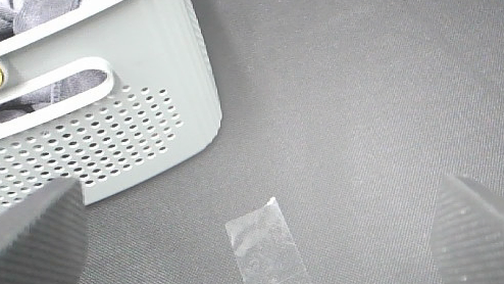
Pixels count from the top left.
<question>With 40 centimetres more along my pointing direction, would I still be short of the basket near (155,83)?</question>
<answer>no</answer>
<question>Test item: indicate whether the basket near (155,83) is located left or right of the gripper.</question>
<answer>left</answer>
